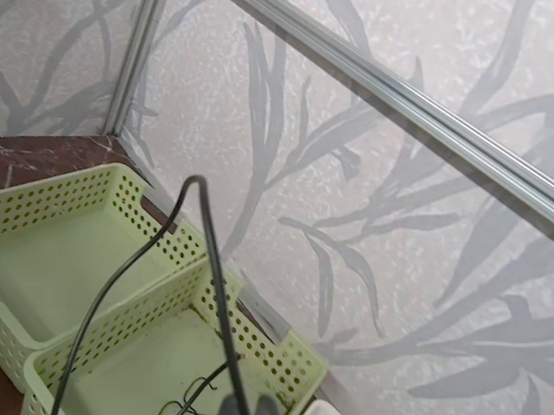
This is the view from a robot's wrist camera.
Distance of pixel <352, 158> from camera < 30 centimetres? no
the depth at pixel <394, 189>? 60.7 centimetres
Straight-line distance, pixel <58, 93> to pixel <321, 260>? 58.3 centimetres
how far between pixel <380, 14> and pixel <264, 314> 40.0 centimetres
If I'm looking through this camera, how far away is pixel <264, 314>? 62.1 centimetres
